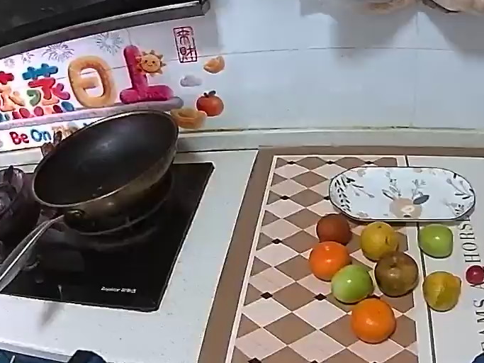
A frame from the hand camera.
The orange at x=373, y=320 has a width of 0.063 m.
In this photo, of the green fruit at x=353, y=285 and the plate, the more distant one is the plate.
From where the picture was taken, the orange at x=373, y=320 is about 0.584 m away.
